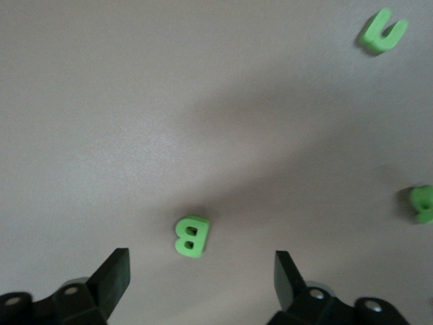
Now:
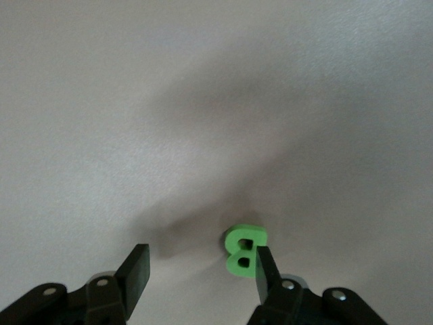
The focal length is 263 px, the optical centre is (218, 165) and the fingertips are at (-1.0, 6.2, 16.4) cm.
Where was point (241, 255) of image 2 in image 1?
[187, 239]
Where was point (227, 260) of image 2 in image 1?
[177, 243]
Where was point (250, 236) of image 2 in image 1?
[195, 225]
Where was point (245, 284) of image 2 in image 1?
[192, 262]
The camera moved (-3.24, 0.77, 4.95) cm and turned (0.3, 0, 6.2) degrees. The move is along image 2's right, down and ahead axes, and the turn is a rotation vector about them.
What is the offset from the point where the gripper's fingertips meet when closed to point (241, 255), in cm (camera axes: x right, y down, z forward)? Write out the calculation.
Match in image 1: (187, 239)
Lens distortion: small
With the camera's turn undone = (187, 239) rotated by (-0.3, 0, -6.2) degrees = (195, 243)
Disparity in x = 195 - 241 = -46 px
Pixels from centre = 195 - 218 = -23 px
Depth = (focal length * move right - pixels from centre * move ahead) / disparity = (263 * (-3.24) - (-23) * 4.95) / (-46) = (-852.12 - (-113.85)) / (-46) = -738.27 / (-46) = 16.0 cm
Right of the camera = (x - centre x) * depth / focal length = (241 - 218) * 16.0 / 263 = 1.4 cm
Down from the camera = (y - centre y) * depth / focal length = (255 - 165) * 16.0 / 263 = 5.5 cm
Offset = (right, down, depth) - fingertips = (1.4, 5.5, 16.0) - (-1.0, 6.2, 16.4) = (2.4, -0.7, -0.4) cm
If I closed now, would that point be between the fingertips? maybe
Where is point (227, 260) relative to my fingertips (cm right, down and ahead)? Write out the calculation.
Match in image 1: (177, 243)
Lens distortion: small
With the camera's turn undone = (177, 243) rotated by (-0.3, 0, -6.2) degrees = (186, 248)
Disparity in x = 186 - 227 = -41 px
Pixels from centre = 186 - 218 = -32 px
Depth = (focal length * move right - pixels from centre * move ahead) / disparity = (263 * (-3.24) - (-32) * 4.95) / (-41) = (-852.12 - (-158.4)) / (-41) = -693.72 / (-41) = 16.9 cm
Right of the camera = (x - centre x) * depth / focal length = (227 - 218) * 16.9 / 263 = 0.6 cm
Down from the camera = (y - centre y) * depth / focal length = (260 - 165) * 16.9 / 263 = 6.1 cm
Offset = (right, down, depth) - fingertips = (0.6, 6.1, 16.9) - (-1.0, 6.2, 16.4) = (1.6, -0.1, 0.5) cm
If I closed now, would that point be between the fingertips? yes
